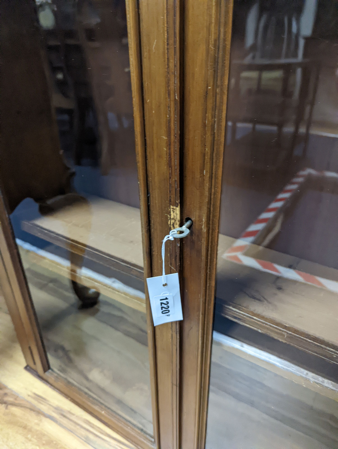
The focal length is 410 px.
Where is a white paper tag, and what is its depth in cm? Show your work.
Position in the image: (165, 299)
Edges: (161, 276), (167, 322)
Size in the image = sqrt((167 - 161)**2 + (322 - 276)**2) = 46 px
True size ~ 4.6 cm
Distance from the camera = focal length * true size / size in the image = 410 * 4.6 / 46 = 41.0 cm
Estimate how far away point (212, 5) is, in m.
0.300
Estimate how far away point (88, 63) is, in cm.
42.6
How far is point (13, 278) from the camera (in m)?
0.562
